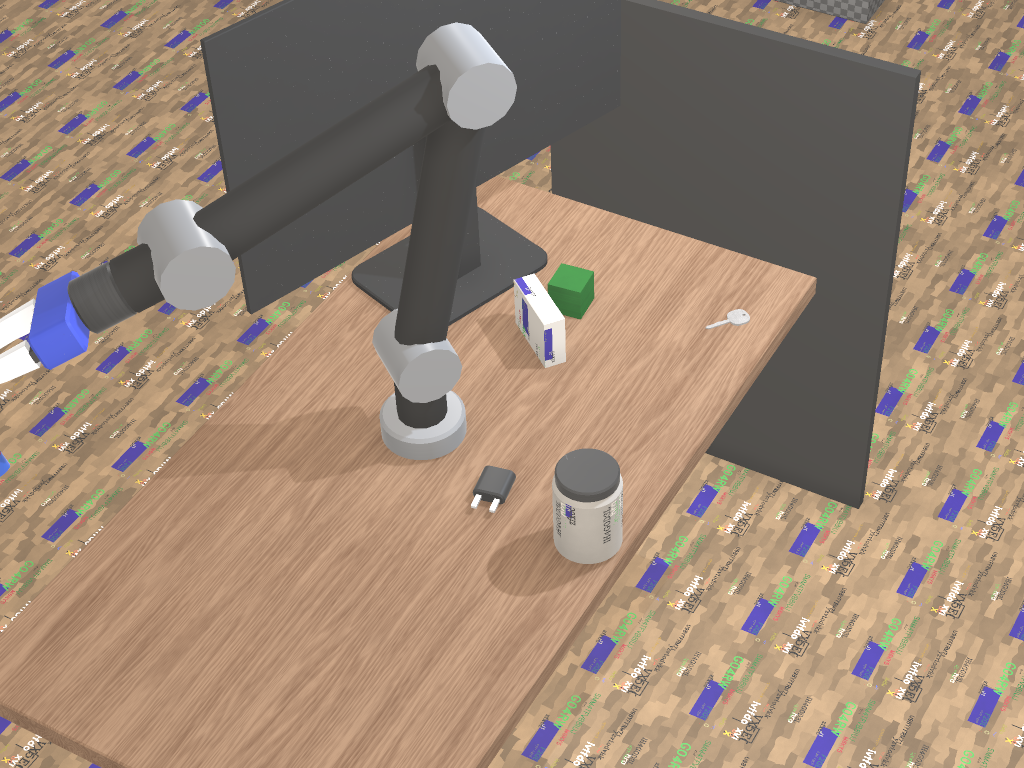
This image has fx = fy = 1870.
<question>Could you check if the cube at pixel (572, 290) is closer to the camera than 1 m?</question>
<answer>no</answer>
<question>Which of the key at pixel (733, 318) or the jar at pixel (587, 506) is the shorter distance from the camera?</question>
<answer>the jar</answer>
<question>distance camera the surface at (429, 417)</question>
<answer>approx. 2.18 m</answer>
<question>Camera-to-plug at pixel (493, 486) range?</question>
<answer>approx. 2.14 m</answer>
<question>Estimate depth: the surface at (314, 54).</question>
<answer>approx. 2.09 m</answer>
<question>depth of the surface at (522, 303)</question>
<answer>approx. 2.31 m</answer>
